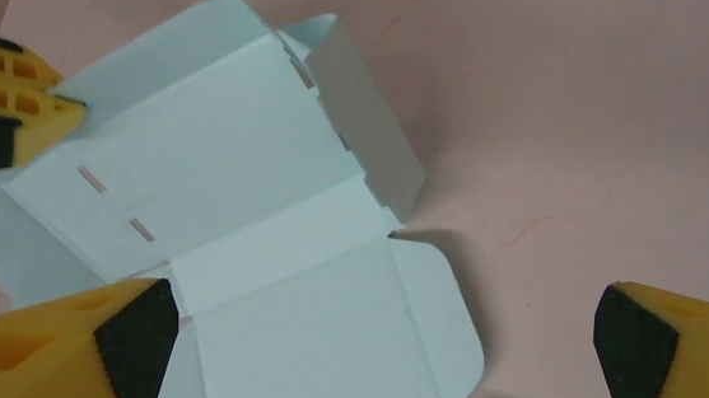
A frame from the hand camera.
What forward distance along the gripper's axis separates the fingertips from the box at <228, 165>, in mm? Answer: 182 mm
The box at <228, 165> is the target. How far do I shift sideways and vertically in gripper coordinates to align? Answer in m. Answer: left: 0.091 m, then down: 0.080 m
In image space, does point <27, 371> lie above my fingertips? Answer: no
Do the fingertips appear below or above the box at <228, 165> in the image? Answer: below
